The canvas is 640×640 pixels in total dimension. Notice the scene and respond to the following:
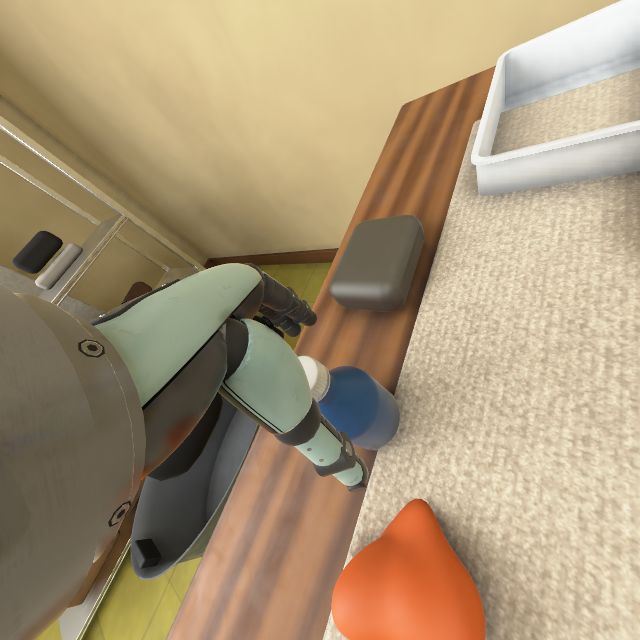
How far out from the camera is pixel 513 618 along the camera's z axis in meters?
0.147

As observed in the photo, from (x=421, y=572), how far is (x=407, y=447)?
0.077 meters

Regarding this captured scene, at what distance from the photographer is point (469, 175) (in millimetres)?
323

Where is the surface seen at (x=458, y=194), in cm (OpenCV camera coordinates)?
(16.9, -15.3, 31.7)

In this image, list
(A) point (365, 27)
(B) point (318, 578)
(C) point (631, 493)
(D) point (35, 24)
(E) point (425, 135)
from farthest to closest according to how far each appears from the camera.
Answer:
(D) point (35, 24) > (A) point (365, 27) > (E) point (425, 135) > (B) point (318, 578) > (C) point (631, 493)

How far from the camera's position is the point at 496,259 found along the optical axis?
0.253 metres

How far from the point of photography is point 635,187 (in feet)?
0.723

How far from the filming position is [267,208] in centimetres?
136.3

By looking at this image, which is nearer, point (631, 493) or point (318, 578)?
point (631, 493)

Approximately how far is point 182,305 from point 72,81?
5.742 feet

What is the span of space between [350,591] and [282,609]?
107mm

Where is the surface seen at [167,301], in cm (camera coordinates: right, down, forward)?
(-4.4, -0.5, 7.5)

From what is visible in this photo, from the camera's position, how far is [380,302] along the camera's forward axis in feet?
0.906

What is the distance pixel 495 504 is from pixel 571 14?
2.788ft

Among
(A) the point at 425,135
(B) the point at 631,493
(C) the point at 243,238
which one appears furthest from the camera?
(C) the point at 243,238

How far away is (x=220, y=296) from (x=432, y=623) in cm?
19.6

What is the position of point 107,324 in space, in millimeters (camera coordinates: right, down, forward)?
(-53, 1, 65)

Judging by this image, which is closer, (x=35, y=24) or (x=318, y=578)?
(x=318, y=578)

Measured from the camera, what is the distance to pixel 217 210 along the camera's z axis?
1.563 m

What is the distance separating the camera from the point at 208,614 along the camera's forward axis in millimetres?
247

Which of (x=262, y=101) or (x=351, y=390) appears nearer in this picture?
(x=351, y=390)

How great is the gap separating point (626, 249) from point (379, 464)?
0.260m

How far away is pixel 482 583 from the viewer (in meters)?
0.159
